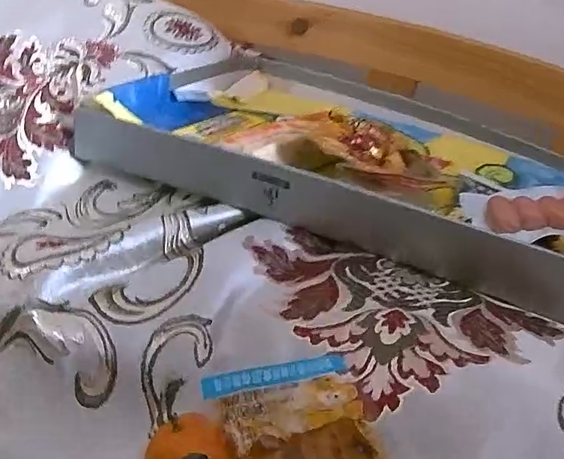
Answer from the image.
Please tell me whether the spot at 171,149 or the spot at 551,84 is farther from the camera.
the spot at 551,84
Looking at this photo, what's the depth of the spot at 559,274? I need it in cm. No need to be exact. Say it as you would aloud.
twenty-five centimetres
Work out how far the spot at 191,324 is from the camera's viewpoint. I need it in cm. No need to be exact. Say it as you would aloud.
twenty-five centimetres
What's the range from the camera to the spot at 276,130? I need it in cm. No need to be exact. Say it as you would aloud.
thirty-seven centimetres
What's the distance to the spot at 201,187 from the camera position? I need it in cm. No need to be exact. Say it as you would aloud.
thirty-four centimetres
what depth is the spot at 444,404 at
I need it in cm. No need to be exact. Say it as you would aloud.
twenty-one centimetres
